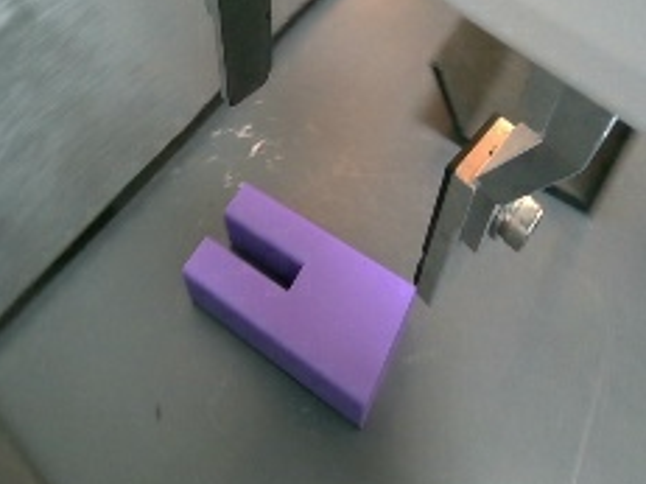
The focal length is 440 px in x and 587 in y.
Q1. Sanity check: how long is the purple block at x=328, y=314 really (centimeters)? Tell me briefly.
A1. I'd say 9.9 cm.

